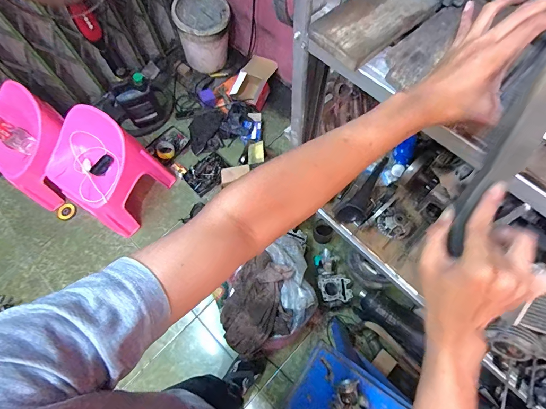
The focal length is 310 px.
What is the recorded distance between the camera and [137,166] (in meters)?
1.364

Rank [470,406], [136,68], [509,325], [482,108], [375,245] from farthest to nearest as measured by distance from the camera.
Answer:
[136,68] > [375,245] > [509,325] > [482,108] > [470,406]

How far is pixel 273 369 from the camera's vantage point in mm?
1247

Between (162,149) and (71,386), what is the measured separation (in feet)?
5.021

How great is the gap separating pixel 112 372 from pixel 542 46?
0.490 m

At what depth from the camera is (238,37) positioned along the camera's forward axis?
1.753 metres

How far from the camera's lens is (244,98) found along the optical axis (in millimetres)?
1674

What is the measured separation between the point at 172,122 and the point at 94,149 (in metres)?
0.454

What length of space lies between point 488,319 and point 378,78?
0.357 meters

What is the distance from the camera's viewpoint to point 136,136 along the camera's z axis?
1.675 meters

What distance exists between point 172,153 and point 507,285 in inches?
61.94

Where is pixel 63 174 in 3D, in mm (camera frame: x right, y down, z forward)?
(-898, -129, 1325)

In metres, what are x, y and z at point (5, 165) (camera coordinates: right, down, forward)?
(-1.193, -0.174, 1.378)

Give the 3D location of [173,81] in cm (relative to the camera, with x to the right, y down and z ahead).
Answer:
(-57.6, -71.0, 178.7)

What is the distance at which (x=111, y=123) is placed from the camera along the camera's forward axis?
4.395 feet

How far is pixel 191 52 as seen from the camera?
5.299 ft

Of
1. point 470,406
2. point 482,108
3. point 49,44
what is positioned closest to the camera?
point 470,406

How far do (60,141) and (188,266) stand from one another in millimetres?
1403

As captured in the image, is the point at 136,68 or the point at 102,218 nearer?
the point at 102,218

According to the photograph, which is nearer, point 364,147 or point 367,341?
point 364,147

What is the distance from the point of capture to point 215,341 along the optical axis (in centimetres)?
129.6

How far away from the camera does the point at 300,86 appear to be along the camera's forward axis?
0.612 metres

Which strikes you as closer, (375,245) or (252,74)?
(375,245)
